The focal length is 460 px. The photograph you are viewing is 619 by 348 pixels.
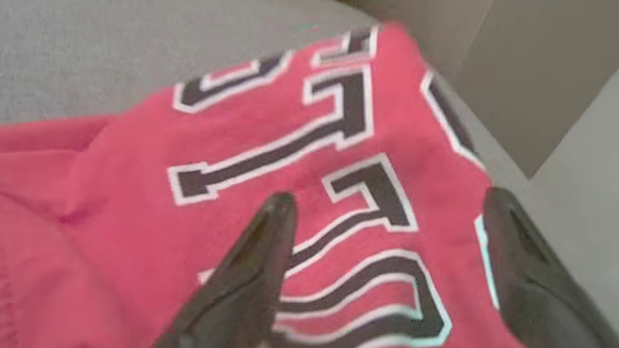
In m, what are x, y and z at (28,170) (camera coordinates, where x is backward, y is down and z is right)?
(-0.139, -0.001, -0.076)

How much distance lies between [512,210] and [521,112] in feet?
1.425

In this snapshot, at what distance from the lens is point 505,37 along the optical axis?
0.374 metres

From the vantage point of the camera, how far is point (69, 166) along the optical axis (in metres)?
0.143

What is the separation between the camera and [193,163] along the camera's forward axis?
0.137m

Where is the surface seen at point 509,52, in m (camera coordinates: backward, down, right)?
(-0.392, -0.110, 0.179)

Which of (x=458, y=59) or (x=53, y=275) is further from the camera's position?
(x=458, y=59)

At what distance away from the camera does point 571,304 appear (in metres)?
0.071

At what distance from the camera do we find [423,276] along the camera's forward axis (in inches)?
4.67

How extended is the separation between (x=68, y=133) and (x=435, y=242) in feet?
0.383

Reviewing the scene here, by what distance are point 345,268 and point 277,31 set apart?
21.5 cm

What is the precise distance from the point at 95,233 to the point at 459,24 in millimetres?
334

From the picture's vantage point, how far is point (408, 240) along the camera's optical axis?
0.397 feet

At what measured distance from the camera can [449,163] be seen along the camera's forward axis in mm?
124

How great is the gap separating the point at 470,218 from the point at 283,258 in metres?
0.055

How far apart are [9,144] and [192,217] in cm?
6.3

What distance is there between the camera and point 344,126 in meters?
0.131

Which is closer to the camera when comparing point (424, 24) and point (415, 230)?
point (415, 230)

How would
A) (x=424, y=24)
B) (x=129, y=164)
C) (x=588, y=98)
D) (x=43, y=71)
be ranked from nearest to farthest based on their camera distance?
(x=129, y=164) → (x=43, y=71) → (x=424, y=24) → (x=588, y=98)

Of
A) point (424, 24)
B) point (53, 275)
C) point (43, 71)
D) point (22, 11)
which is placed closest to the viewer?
point (53, 275)

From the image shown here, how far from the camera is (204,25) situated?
0.274m

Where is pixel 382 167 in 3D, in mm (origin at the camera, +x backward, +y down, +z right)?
(-127, -2, 21)
